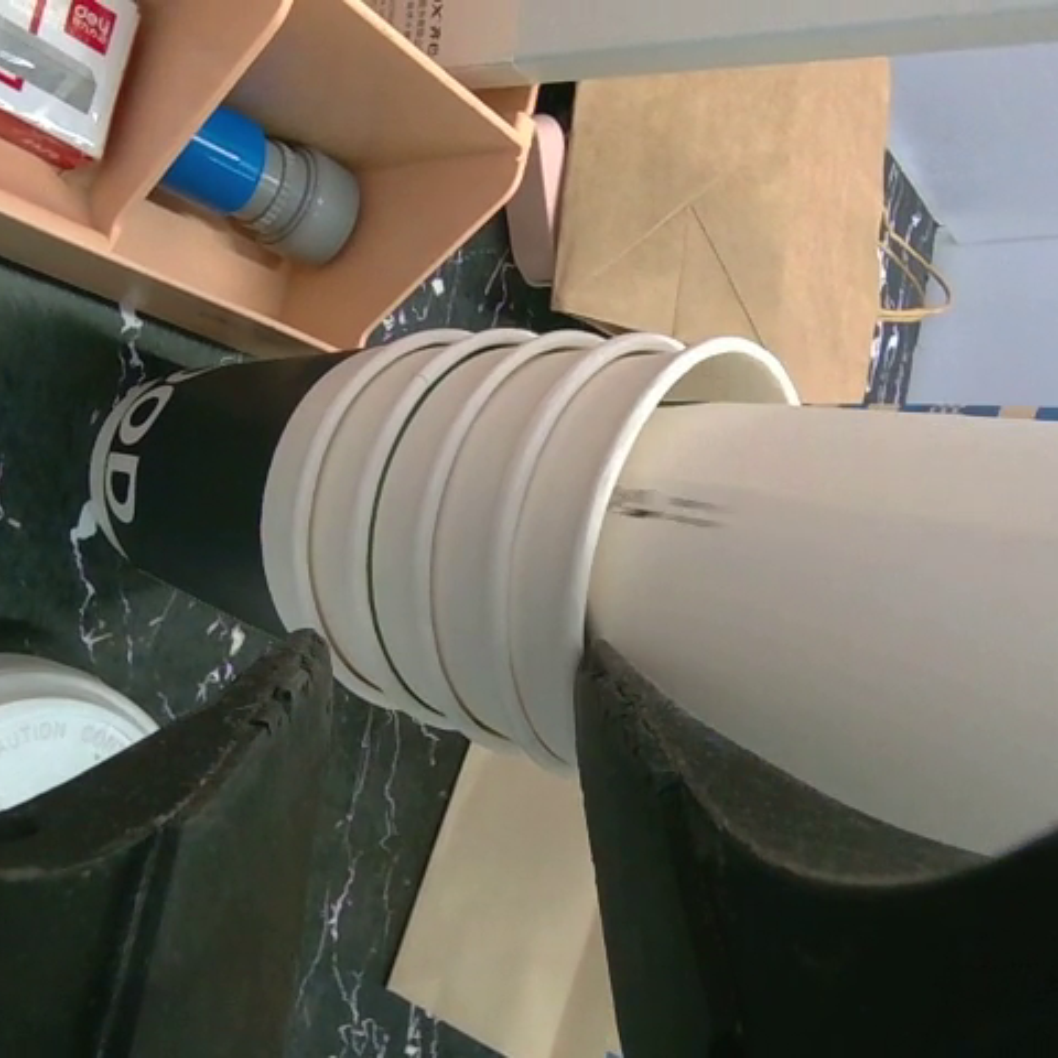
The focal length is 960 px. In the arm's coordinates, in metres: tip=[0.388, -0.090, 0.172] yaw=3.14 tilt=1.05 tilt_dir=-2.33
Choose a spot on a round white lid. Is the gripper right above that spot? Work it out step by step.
Round white lid: pixel (3, 721)
Where the gripper would land: (448, 651)
Offset right in the picture ≈ -0.017 m
Offset up in the picture ≈ -0.039 m
Picture right, in the arm's axes = (cos(yaw), sin(yaw)) = (cos(3.14), sin(3.14)) = (-1.000, 0.002)
Picture up, in the arm's axes = (-sin(yaw), cos(yaw)) = (-0.002, -1.000)
Move = offset right · picture right + offset up · picture up = -0.017 · (-1.000, 0.002) + (-0.039) · (-0.002, -1.000) = (0.017, 0.039) m
Target = tip + move = (0.388, -0.090) + (0.017, 0.039) = (0.405, -0.051) m
Distance to move = √(0.017² + 0.039²) = 0.043 m
Lined up (within 0.02 m)? 0.043 ≥ 0.02, so no
